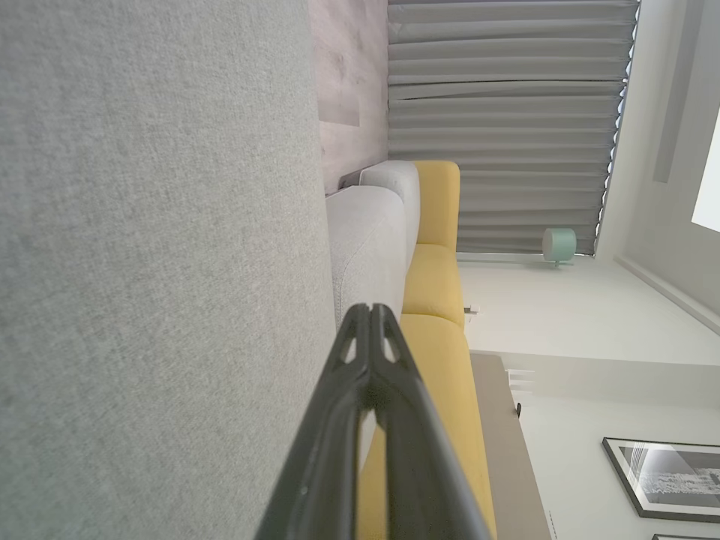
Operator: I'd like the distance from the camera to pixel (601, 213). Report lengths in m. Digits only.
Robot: 3.35
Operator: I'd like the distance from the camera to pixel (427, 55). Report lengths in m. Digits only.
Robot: 3.25
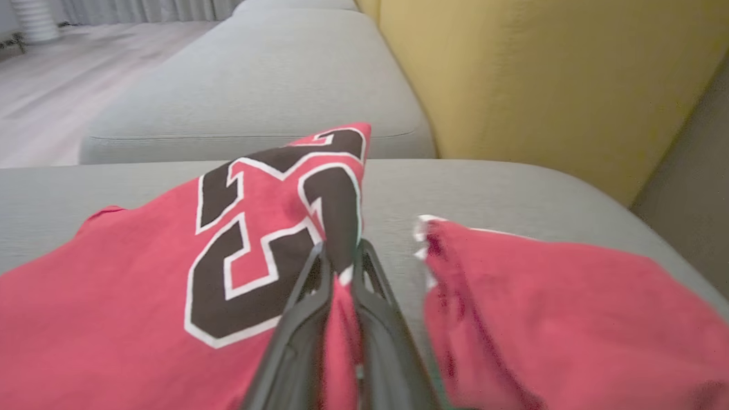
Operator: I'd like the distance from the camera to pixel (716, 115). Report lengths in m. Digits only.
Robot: 0.45
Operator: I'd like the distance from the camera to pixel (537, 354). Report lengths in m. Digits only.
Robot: 0.13
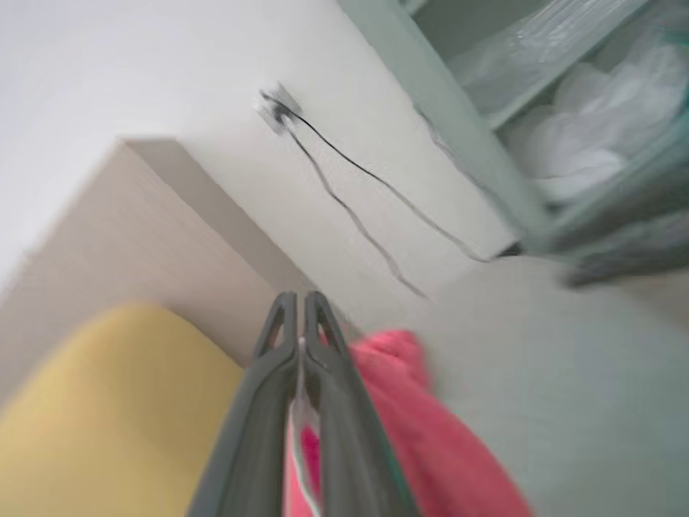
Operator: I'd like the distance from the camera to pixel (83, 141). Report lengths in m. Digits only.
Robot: 0.70
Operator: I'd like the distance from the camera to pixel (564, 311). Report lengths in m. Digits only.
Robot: 0.39
